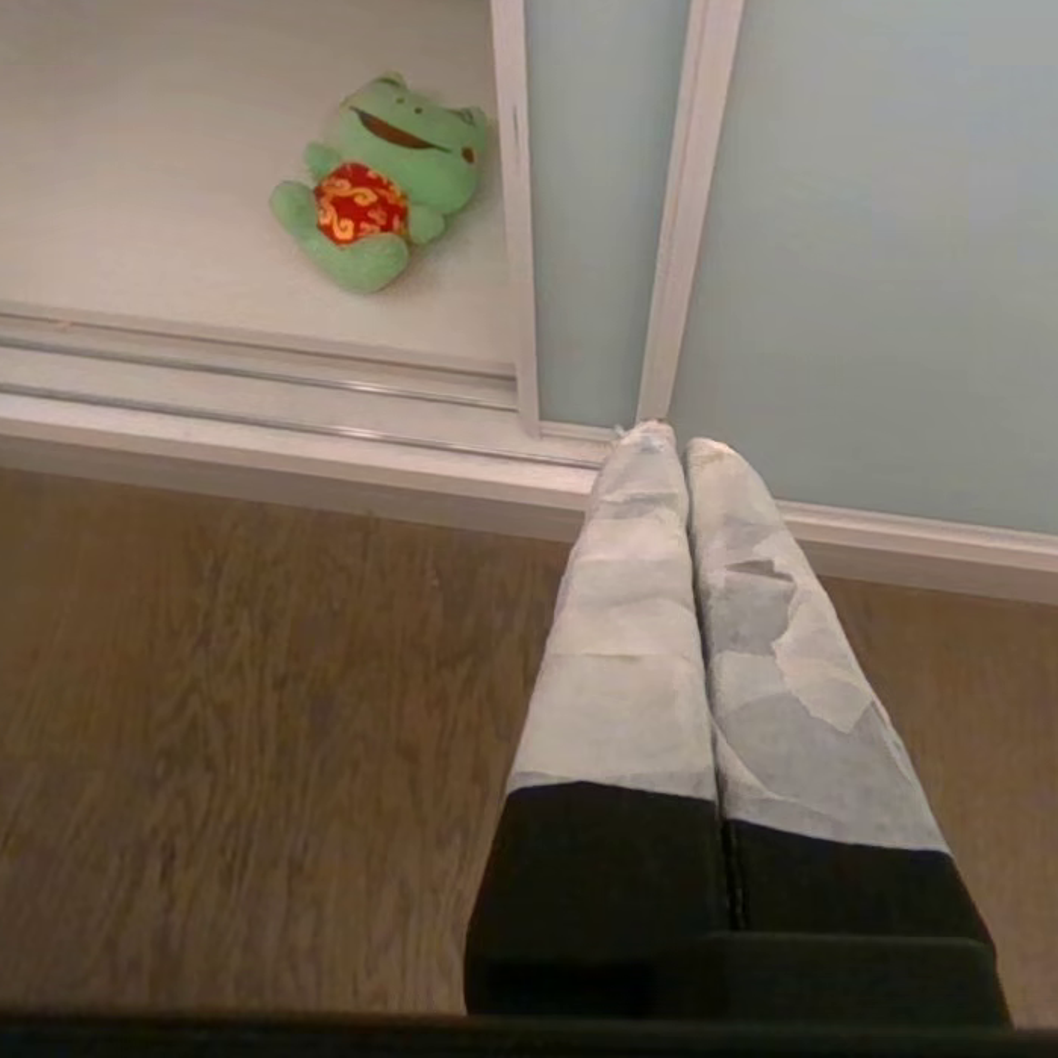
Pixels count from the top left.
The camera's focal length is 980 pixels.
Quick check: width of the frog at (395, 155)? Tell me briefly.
That'd be about 15.9 centimetres.
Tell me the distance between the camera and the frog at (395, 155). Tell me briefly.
73.3 centimetres or so.
